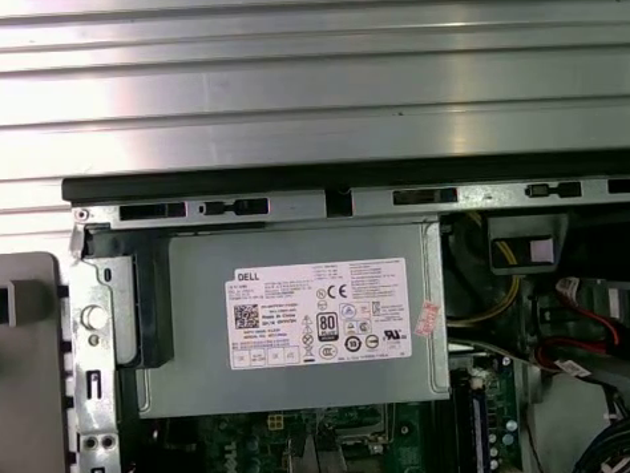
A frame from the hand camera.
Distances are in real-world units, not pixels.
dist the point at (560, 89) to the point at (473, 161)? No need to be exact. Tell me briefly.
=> Looks like 23 centimetres.
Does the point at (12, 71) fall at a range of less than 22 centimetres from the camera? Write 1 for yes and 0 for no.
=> 0
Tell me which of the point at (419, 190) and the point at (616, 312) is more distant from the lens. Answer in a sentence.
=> The point at (616, 312) lies farther out.
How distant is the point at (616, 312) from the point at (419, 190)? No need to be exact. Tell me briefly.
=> Looks like 26 centimetres.
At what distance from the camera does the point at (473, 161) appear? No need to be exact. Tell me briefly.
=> About 22 centimetres.
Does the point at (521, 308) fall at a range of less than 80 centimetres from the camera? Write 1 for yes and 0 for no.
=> 1
